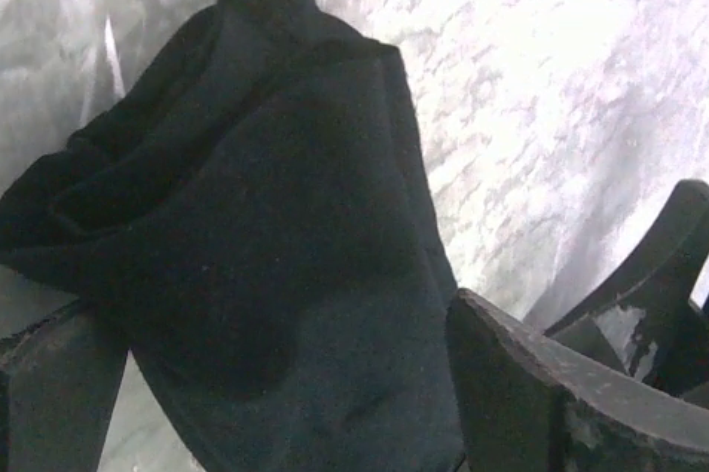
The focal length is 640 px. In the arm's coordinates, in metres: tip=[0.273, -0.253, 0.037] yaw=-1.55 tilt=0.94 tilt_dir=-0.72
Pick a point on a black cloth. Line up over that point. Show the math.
Black cloth: pixel (228, 215)
Where the gripper would land: (262, 287)
Offset right in the picture: about -0.009 m
Offset up in the picture: about 0.019 m
Picture right, in the arm's axes = (cos(yaw), sin(yaw)) = (cos(-1.55), sin(-1.55)) = (0.021, -1.000)
Picture up, in the arm's axes = (-sin(yaw), cos(yaw)) = (1.000, 0.021)
Move = offset right * picture right + offset up * picture up = -0.009 * (0.021, -1.000) + 0.019 * (1.000, 0.021) = (0.019, 0.009) m
New position = tip + move = (0.273, -0.253) + (0.019, 0.009) = (0.292, -0.244) m
Distance to move = sqrt(0.019^2 + 0.009^2) = 0.021 m
Lined up before moving (within 0.02 m)? 0.021 >= 0.02, so no
